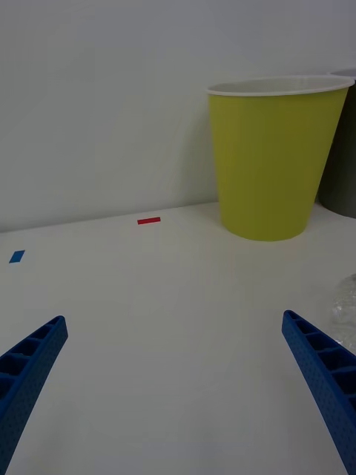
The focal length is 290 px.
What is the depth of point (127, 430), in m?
0.26
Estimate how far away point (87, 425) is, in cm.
26.1
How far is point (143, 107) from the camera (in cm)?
52.2
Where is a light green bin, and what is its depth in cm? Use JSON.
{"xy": [275, 152], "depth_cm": 40.0}
